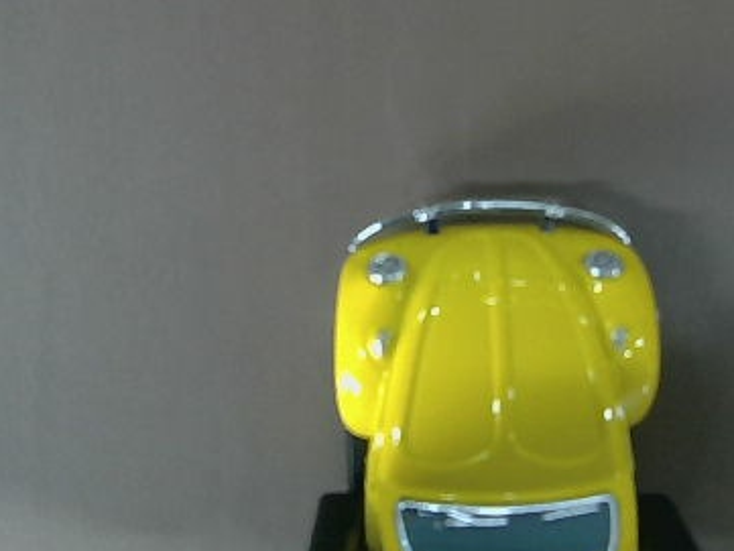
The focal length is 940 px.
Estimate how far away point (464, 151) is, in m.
0.152
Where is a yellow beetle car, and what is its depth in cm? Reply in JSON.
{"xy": [499, 340], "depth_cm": 13.1}
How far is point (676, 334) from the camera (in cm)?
15.6
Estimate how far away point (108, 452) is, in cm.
15.9
